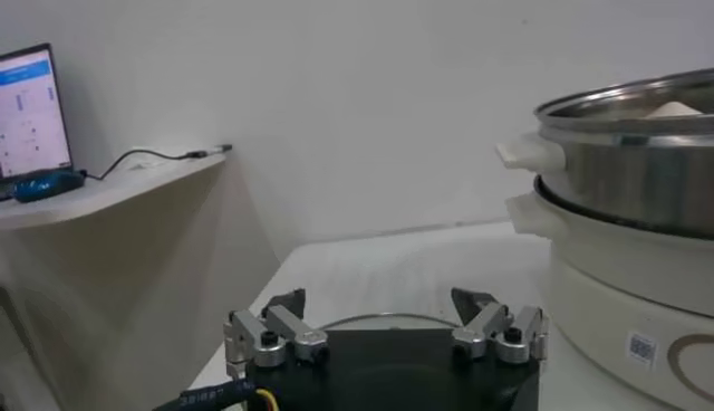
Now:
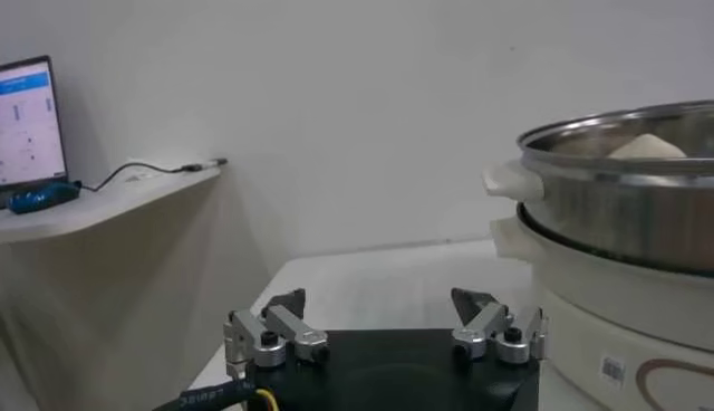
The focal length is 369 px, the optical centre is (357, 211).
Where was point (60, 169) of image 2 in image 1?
[65, 159]
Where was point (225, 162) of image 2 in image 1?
[231, 148]
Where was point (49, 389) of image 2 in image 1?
[64, 378]
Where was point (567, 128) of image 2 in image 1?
[587, 100]
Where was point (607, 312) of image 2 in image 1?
[634, 286]
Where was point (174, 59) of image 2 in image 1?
[175, 44]
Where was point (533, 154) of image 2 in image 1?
[553, 122]
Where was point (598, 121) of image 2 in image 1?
[620, 91]
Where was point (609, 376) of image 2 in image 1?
[638, 356]
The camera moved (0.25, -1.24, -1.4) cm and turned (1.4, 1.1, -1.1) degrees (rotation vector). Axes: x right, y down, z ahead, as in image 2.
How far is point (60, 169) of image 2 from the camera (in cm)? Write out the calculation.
In image 1: (65, 159)
Lens distortion: small
Corrected for the turn = (65, 159) rotated by (-1.4, -1.1, 1.1) degrees = (55, 162)
Disparity in y = 162 - 169 = -7 px, too small to triangulate
Estimated depth ≈ 72.7 cm
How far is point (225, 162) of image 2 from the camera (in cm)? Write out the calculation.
In image 1: (231, 148)
Lens distortion: small
Corrected for the turn = (231, 148) rotated by (-1.4, -1.1, 1.1) degrees = (225, 154)
Disparity in y = 154 - 162 = -8 px, too small to triangulate
Estimated depth ≈ 73.9 cm
